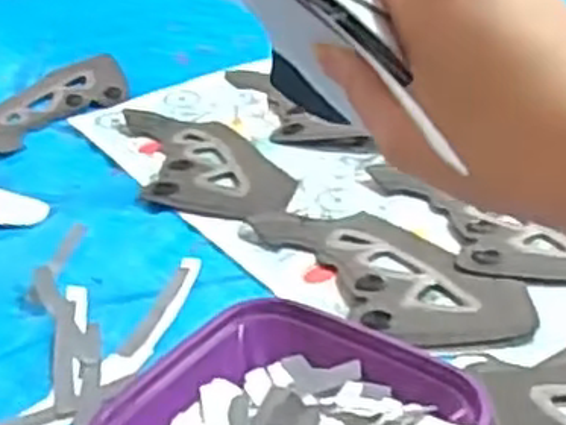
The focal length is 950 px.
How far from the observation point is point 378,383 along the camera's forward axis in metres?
0.565

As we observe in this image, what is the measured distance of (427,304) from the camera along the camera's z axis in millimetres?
642

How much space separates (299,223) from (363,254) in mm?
60

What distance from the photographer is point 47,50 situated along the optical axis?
1007 mm

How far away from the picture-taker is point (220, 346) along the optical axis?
57.9cm

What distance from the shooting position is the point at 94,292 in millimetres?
664

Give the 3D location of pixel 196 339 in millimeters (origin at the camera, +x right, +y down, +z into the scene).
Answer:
(-52, 75, 577)

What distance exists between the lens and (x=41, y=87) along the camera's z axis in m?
0.924

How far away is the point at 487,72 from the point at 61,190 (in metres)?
0.576

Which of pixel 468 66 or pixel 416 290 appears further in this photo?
pixel 416 290

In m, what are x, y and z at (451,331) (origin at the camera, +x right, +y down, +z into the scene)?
(0.109, 0.076, 0.631)

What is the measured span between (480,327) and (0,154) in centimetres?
44.2

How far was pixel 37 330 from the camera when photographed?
636mm

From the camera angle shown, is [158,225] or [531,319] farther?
[158,225]

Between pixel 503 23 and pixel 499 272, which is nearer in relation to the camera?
pixel 503 23

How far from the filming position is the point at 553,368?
0.584 m

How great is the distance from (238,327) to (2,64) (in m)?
0.514

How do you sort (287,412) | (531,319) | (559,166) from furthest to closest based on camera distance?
(531,319)
(287,412)
(559,166)

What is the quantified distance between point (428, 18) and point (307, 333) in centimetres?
35.5

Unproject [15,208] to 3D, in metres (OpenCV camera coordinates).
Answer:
(-0.211, -0.003, 0.747)

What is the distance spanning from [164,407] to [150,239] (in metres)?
0.195

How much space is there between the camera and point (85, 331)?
63.2 cm

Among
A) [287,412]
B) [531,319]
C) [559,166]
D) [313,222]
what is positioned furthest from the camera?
[313,222]
